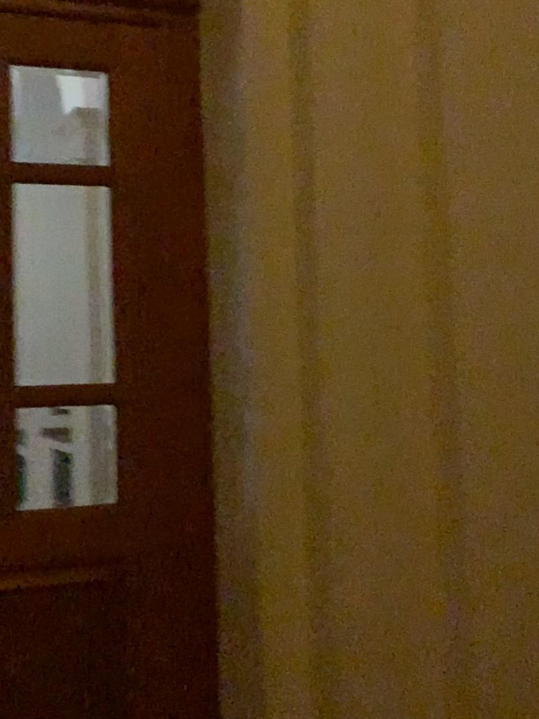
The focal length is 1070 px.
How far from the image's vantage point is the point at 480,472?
3092 mm

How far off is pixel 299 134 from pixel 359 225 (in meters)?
0.33

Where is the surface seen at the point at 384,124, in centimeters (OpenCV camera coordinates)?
(34, -68, 311)

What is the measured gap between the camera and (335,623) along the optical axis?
3100 millimetres

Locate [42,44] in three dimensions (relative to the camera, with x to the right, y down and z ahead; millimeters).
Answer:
(-714, -992, 3279)

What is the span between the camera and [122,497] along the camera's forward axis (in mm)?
3373

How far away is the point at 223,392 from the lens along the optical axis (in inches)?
131

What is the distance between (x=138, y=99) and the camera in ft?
11.1

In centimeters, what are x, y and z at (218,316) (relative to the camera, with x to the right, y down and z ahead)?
(-16, -14, 334)

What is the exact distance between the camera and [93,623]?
333cm

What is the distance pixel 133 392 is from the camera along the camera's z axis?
3.37 meters

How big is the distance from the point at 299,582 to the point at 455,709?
0.54 meters

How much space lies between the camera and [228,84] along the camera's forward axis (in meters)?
3.23

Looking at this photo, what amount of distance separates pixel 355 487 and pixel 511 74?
50.4 inches

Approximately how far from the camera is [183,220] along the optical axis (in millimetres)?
3391
